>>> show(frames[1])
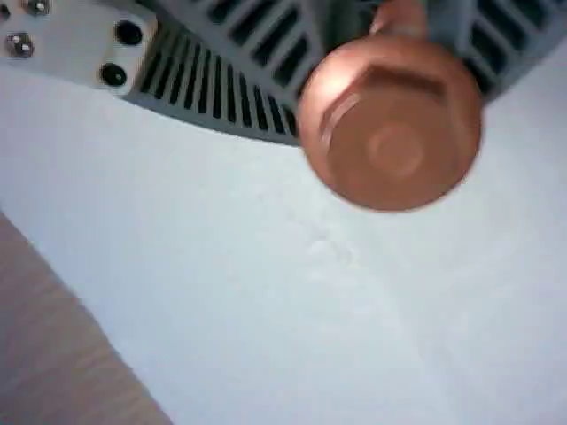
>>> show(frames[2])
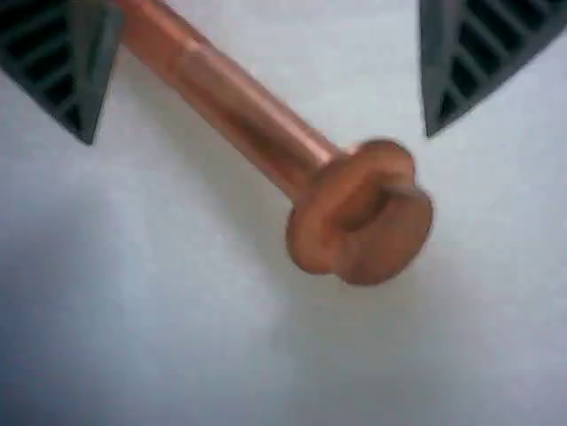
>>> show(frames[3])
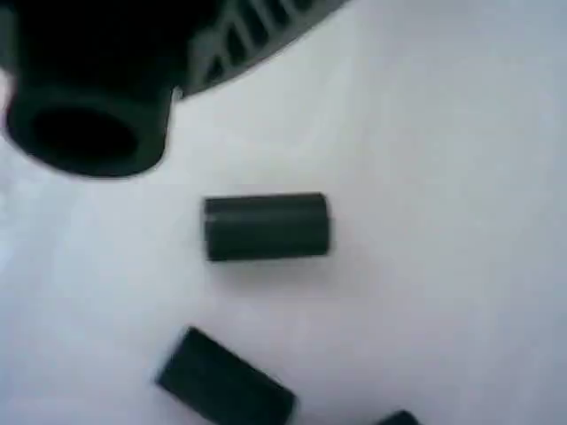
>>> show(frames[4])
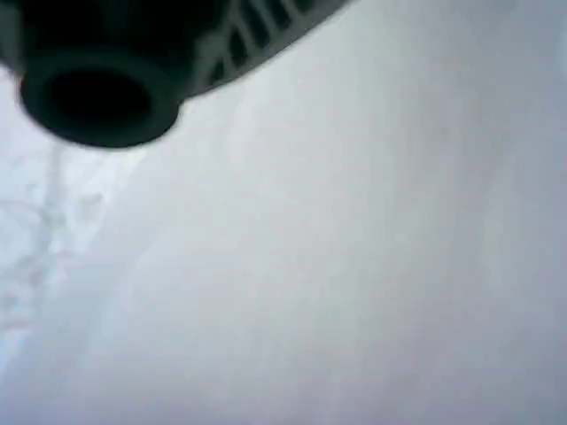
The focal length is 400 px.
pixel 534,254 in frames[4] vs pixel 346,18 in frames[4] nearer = pixel 346,18 in frames[4]
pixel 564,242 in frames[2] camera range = 128 mm
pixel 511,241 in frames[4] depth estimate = 227 mm
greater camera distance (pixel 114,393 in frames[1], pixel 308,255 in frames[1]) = pixel 308,255 in frames[1]
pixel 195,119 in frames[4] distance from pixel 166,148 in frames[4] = 22 mm
